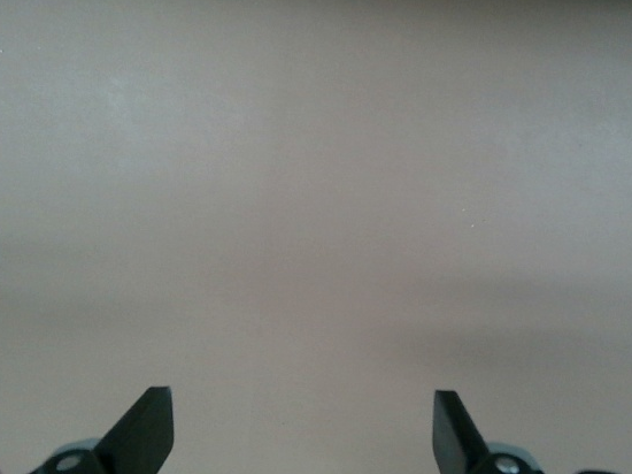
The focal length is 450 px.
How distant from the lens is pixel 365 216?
55.0cm

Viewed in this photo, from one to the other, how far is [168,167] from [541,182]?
0.46 m

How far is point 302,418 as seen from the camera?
1.911 feet

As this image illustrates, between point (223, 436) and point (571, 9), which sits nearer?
point (571, 9)

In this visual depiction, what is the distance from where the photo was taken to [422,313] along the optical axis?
1.838 ft

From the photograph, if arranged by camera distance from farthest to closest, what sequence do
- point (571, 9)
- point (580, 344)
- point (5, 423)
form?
point (5, 423), point (580, 344), point (571, 9)

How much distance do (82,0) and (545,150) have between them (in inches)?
22.93

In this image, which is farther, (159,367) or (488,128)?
(159,367)

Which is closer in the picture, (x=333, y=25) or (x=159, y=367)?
(x=333, y=25)

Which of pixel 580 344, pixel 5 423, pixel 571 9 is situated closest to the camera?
pixel 571 9

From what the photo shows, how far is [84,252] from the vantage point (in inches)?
22.37

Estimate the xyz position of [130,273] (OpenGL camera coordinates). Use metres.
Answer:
(-0.233, -0.046, -0.569)

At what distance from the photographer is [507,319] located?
556 mm

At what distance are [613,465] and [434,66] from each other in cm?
57.2

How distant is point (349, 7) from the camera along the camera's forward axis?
0.52 m

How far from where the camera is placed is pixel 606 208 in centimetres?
53.6

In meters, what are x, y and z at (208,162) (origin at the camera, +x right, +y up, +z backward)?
(-0.131, 0.091, -0.549)

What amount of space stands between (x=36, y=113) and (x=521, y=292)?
0.64m

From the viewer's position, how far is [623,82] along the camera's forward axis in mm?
518

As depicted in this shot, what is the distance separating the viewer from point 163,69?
0.54 meters

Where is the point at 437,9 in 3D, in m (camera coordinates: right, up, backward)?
(0.144, 0.269, -0.517)

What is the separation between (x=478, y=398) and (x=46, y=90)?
2.172 feet

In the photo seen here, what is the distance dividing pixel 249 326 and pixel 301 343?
7.0cm
